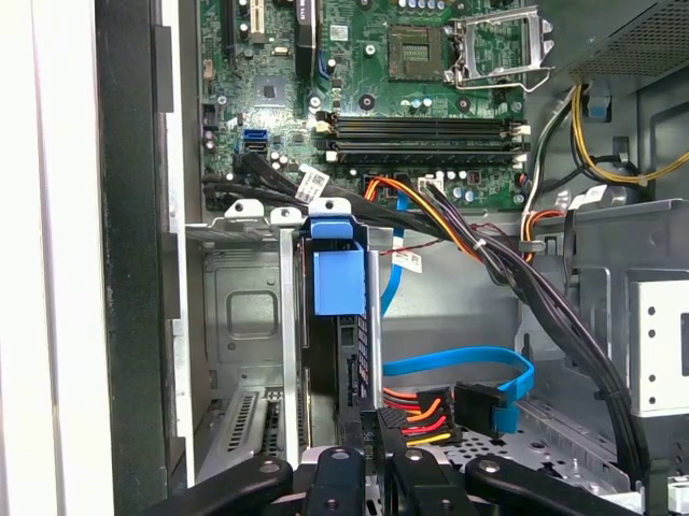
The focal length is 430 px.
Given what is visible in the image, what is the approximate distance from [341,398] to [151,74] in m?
0.144

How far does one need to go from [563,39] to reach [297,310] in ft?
0.897

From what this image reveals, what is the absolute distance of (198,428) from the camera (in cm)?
25.0

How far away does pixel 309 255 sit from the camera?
180 millimetres

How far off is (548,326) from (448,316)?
0.121 metres

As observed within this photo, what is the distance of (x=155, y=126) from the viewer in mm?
153

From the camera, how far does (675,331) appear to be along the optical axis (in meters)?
0.190

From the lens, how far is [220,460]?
0.206 meters

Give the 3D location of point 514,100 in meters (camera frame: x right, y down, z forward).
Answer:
(0.134, -0.129, 0.332)

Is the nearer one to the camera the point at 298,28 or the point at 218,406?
the point at 298,28

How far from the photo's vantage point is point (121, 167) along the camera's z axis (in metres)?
0.149

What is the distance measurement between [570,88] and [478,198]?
0.116 m

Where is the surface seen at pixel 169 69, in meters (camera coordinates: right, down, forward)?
(-0.064, -0.073, 0.157)

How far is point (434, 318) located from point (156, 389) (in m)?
0.240

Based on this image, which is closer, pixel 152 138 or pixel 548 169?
pixel 152 138

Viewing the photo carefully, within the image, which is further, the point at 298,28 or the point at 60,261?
the point at 60,261

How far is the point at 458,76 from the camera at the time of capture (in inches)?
12.77

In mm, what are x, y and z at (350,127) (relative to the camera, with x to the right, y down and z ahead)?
(6, -100, 310)

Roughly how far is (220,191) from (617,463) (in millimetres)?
269

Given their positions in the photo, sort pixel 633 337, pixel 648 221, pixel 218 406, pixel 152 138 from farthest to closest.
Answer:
pixel 218 406 > pixel 648 221 > pixel 633 337 > pixel 152 138

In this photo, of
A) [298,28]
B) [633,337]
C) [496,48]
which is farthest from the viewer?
[496,48]

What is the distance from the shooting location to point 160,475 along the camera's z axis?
153 mm

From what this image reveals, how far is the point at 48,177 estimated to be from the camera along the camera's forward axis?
313 millimetres
